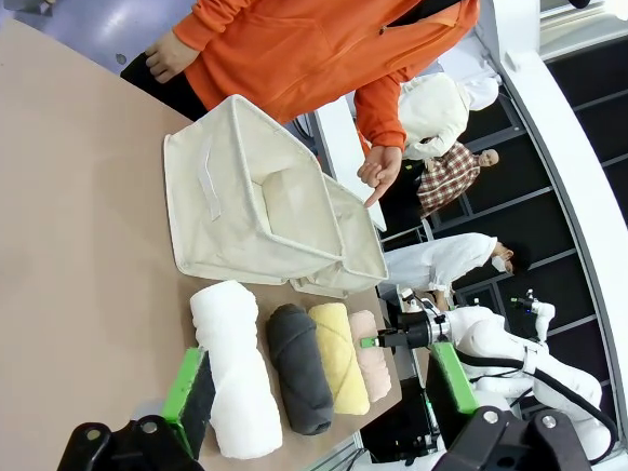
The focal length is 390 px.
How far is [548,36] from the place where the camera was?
3.697 m

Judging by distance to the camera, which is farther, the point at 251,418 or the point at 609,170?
the point at 609,170

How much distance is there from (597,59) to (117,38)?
5000 millimetres

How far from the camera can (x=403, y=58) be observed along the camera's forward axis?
29.82 inches

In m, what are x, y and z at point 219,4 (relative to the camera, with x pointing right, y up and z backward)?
(-0.162, 0.400, -0.583)

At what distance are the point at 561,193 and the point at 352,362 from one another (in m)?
4.185

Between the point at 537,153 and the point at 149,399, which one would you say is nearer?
the point at 149,399

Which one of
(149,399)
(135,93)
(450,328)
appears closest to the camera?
(149,399)

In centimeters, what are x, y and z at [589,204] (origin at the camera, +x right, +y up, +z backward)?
(301.3, 36.0, -354.1)

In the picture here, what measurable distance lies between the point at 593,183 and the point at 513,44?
1.760 meters

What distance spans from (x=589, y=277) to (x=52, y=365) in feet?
15.352

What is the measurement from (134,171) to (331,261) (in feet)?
1.109

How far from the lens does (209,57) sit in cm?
73.4

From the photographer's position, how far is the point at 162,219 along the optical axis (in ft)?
1.639

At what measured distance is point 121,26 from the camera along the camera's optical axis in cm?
166.6

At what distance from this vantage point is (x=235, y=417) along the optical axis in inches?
15.98

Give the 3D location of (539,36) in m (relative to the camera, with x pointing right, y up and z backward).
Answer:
(2.531, 2.265, -3.494)

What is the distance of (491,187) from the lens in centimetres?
440.8

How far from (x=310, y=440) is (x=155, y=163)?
0.518 meters

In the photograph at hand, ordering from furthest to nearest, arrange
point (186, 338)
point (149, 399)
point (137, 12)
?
1. point (137, 12)
2. point (186, 338)
3. point (149, 399)

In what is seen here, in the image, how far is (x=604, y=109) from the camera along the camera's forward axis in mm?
3509

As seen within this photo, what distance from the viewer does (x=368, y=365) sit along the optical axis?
0.863 m

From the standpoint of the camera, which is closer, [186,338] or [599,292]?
[186,338]
